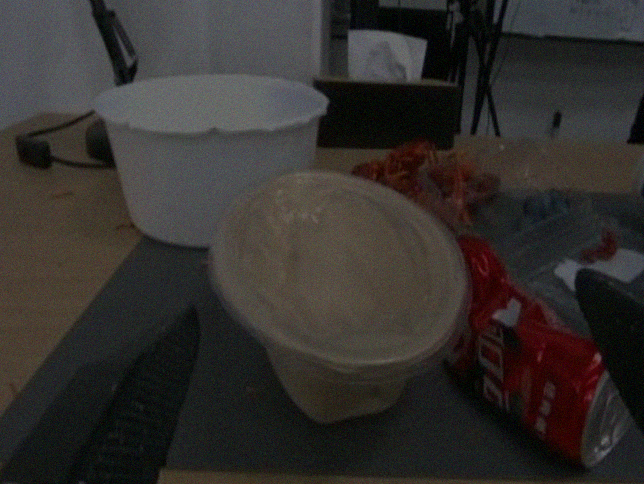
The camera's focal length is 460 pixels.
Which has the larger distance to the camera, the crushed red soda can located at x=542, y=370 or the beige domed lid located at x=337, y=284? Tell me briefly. Farther: the beige domed lid
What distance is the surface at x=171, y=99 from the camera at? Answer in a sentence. I'd estimate 0.541 metres.
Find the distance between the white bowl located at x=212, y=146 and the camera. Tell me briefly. Roughly 0.379 metres from the viewpoint.
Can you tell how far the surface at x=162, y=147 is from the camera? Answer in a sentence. I'd say 0.380 metres.
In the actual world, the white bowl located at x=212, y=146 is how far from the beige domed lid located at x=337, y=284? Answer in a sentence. They're about 0.157 metres apart.
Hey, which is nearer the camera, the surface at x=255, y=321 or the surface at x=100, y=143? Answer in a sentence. Pretty sure it's the surface at x=255, y=321.
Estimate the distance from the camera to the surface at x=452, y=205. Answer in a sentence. The surface at x=452, y=205 sits about 0.444 metres away.
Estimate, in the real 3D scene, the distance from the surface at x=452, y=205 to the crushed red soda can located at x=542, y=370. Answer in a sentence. My estimate is 0.230 metres.
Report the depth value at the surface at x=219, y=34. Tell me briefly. About 0.753 metres.
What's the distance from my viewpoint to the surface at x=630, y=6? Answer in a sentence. Its depth is about 2.402 metres.
